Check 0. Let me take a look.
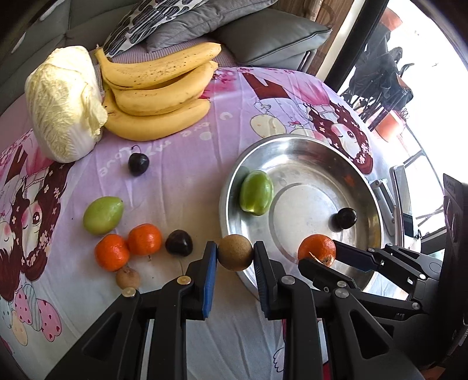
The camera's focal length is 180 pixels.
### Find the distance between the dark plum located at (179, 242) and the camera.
16.7 cm

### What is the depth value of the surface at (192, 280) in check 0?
8.0 cm

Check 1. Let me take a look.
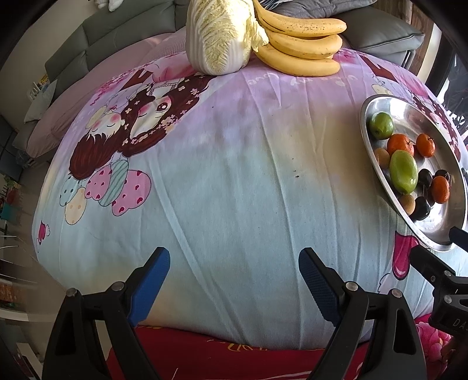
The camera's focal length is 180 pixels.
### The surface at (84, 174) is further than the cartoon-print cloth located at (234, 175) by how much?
4.8 cm

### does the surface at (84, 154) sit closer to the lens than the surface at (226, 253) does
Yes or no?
no

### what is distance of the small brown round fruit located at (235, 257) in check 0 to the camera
11.1 cm

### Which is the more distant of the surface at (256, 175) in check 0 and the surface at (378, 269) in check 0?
the surface at (256, 175) in check 0

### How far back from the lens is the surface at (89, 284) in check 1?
16.3 cm

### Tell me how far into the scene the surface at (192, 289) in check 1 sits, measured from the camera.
14.8 cm

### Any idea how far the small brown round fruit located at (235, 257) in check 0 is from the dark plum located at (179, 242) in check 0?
7.8 cm

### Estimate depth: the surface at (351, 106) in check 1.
19.4 cm

